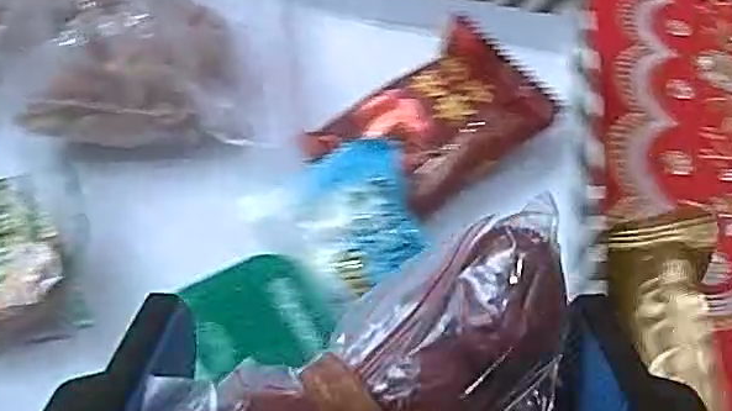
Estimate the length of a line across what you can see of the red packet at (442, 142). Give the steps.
Physical size ≈ 4.2 cm
Endpoints: (394, 80), (474, 182)
Apparent size = √((474 − 394)² + (182 − 80)²) = 130 px
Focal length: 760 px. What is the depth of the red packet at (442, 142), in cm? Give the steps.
Depth = focal length × physical size ÷ apparent size = 760 × 4.2 ÷ 130 = 24.6 cm
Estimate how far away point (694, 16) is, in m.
0.345
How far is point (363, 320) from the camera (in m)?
0.105
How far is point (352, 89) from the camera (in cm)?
27.7
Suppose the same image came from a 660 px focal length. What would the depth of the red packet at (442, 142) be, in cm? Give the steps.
Depth = focal length × physical size ÷ apparent size = 660 × 4.2 ÷ 130 = 21.3 cm
